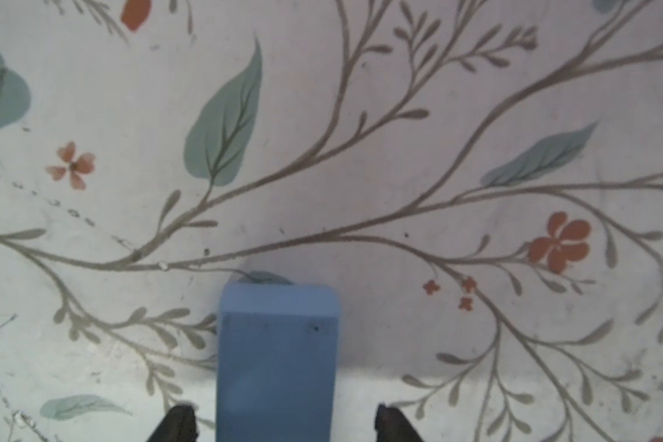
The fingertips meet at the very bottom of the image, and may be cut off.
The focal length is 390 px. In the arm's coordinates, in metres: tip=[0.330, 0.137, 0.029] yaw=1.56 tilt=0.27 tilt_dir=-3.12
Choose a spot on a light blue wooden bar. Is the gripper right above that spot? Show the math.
Light blue wooden bar: pixel (274, 412)
Going straight down, the gripper lands at: (281, 431)
Error right in the image: about -0.001 m
Error up in the image: about 0.011 m
Image right, in the arm's axes = (cos(yaw), sin(yaw)) = (cos(1.56), sin(1.56)) = (0.011, 1.000)
Image up, in the arm's axes = (-sin(yaw), cos(yaw)) = (-1.000, 0.011)
Move = error right * image right + error up * image up = -0.001 * (0.011, 1.000) + 0.011 * (-1.000, 0.011) = (-0.011, -0.001) m
Target = tip + move = (0.330, 0.137) + (-0.011, -0.001) = (0.319, 0.136) m
Length of the move = sqrt((-0.011)^2 + (-0.001)^2) = 0.011 m
Lined up (within 0.02 m)? 0.011 < 0.02, so yes
